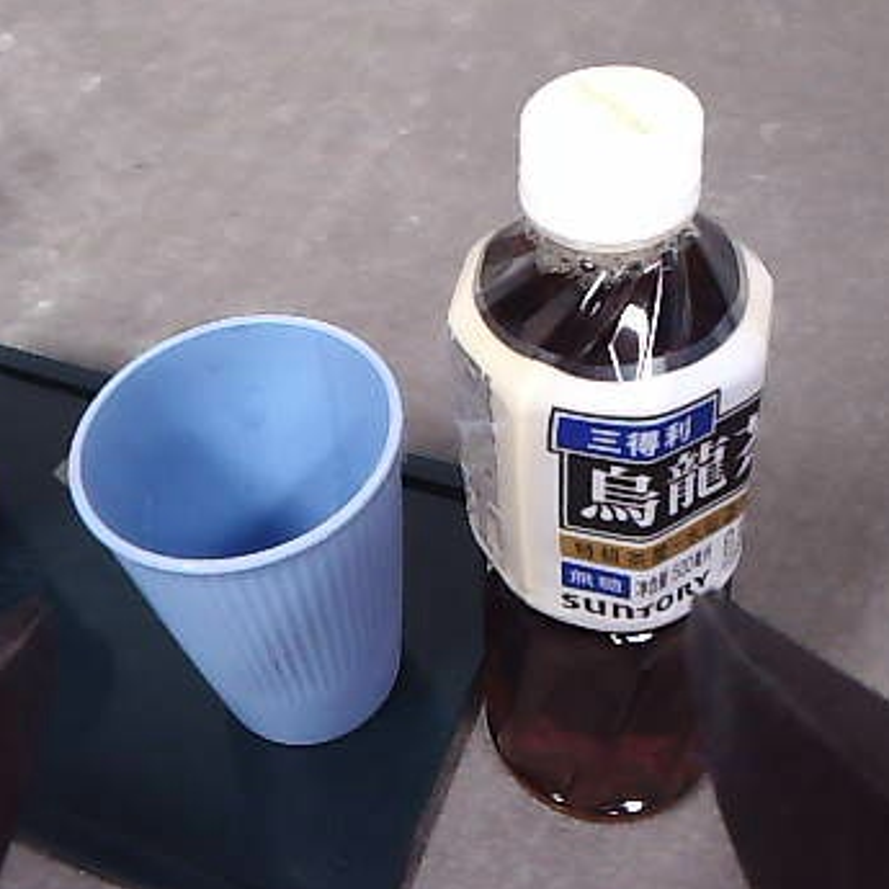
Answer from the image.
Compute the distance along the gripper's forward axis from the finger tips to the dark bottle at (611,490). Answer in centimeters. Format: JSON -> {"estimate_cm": 8.7}
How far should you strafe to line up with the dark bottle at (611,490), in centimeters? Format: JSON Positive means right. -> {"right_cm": 4.4}
